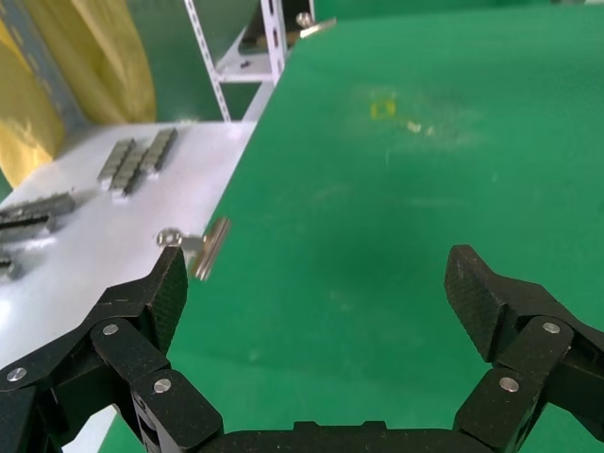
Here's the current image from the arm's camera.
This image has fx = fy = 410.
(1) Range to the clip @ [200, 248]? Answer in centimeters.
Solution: 39.1 cm
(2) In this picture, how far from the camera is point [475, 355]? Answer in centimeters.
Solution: 28.8 cm
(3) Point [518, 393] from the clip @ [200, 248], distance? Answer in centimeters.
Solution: 33.8 cm
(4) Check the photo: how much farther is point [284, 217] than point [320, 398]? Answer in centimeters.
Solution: 13.3 cm
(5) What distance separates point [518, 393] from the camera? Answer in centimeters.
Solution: 8.4 cm
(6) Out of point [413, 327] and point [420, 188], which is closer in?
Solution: Point [413, 327]
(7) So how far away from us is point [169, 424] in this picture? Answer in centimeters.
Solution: 7.7 cm
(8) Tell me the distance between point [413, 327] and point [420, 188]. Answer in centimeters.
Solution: 16.5 cm
